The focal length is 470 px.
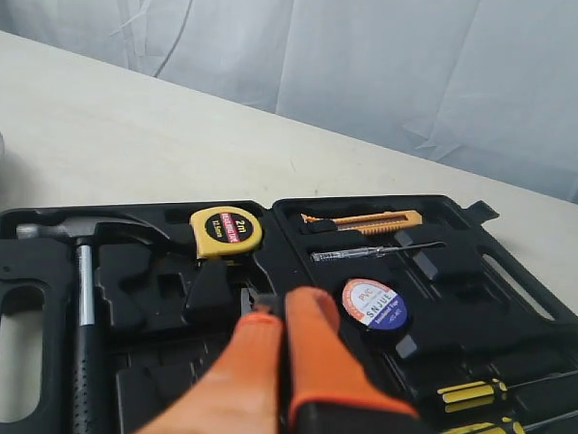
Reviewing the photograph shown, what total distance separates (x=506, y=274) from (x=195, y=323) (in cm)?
29.4

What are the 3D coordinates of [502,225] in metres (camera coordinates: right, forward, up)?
(0.248, 0.560, -0.010)

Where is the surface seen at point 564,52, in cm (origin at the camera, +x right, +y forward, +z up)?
(35.1, 60.6, 20.9)

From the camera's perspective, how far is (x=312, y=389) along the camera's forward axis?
0.248 feet

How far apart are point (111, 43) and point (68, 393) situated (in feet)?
2.50

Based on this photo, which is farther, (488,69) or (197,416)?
(488,69)

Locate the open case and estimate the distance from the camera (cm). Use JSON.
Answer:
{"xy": [521, 317], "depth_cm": 37.7}

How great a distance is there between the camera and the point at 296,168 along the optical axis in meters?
0.57

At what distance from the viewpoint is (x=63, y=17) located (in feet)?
2.84

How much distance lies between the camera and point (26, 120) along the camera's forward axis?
51.6cm

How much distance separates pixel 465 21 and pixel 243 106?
0.32 meters

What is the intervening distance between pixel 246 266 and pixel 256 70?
500 millimetres

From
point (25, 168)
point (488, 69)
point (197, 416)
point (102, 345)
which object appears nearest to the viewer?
point (197, 416)

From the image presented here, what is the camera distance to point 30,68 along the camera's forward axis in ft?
2.06

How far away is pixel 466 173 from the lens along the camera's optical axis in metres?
0.66

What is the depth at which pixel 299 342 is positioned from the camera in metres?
0.09

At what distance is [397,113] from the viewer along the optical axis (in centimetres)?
72.8

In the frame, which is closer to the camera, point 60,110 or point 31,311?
point 31,311
